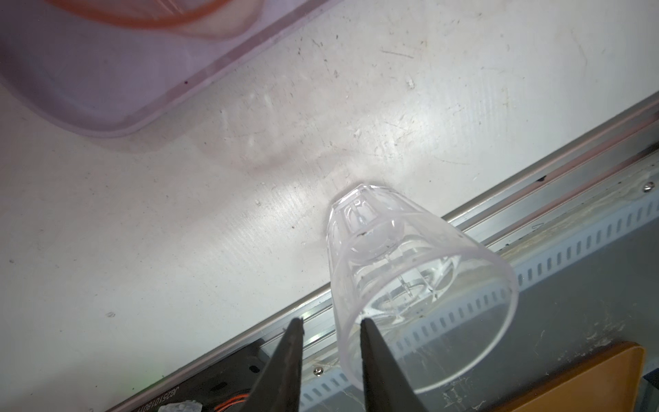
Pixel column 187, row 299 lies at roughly 17.6 cm from the camera.
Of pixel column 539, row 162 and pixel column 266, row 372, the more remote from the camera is pixel column 539, row 162.
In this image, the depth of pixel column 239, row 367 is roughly 20.7 cm.
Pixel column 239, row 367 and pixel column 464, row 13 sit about 29.9 cm from each other.
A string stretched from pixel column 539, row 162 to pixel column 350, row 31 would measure 18.1 cm.
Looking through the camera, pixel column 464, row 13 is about 13.6 cm away.
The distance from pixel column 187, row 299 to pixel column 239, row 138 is 12.4 cm.
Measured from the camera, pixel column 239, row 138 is 13.9 cm away.
